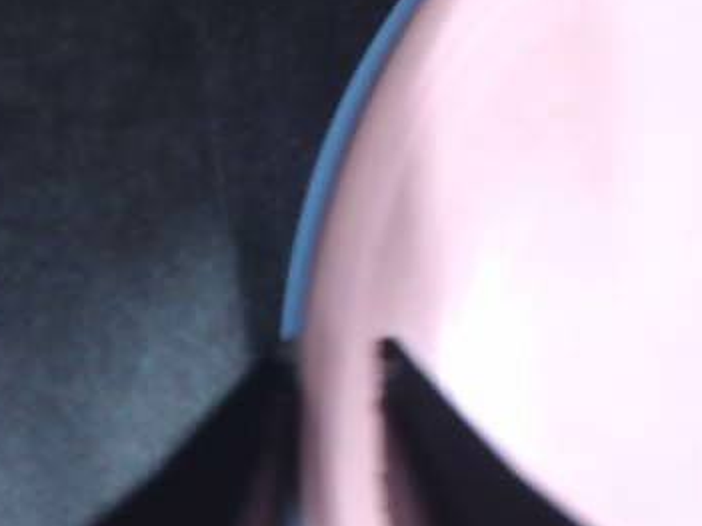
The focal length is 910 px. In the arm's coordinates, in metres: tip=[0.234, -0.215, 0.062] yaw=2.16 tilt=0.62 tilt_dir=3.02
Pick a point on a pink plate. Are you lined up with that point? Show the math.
Pink plate: at (647, 201)
Spot straight below the gripper: (346, 369)
Error right in the image ≈ 0.087 m
Error up in the image ≈ 0.025 m
Image right, in the arm's axes = (cos(yaw), sin(yaw)) = (cos(2.16), sin(2.16)) = (-0.556, 0.831)
Image up, in the arm's axes = (-sin(yaw), cos(yaw)) = (-0.831, -0.556)
Move = error right × image right + error up × image up = 0.087 × (-0.556, 0.831) + 0.025 × (-0.831, -0.556) = (-0.069, 0.058) m
Target = tip + move = (0.234, -0.215) + (-0.069, 0.058) = (0.165, -0.157) m
Length of the move = √((-0.069)² + 0.058²) = 0.090 m
Lined up (within 0.02 m)? 0.090 ≥ 0.02, so no
